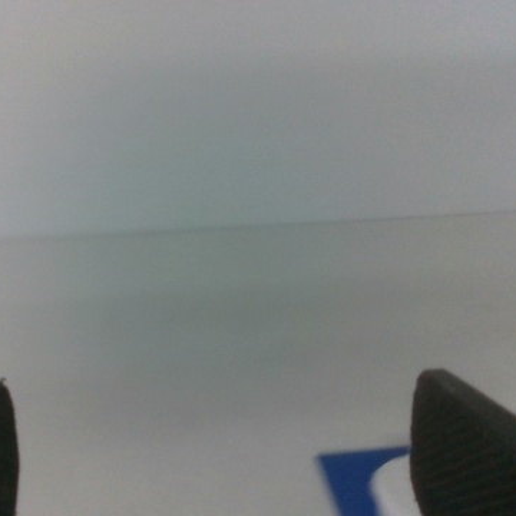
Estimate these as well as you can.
With the gripper as reference, the shoe @ (396, 493) sits to the right.
The fingertips would come level with the shoe @ (396, 493) after a forward move of 20 centimeters.
On the wrist cam picture, the shoe @ (396, 493) is away from where the fingers aim, vertically, by 19 centimeters down.
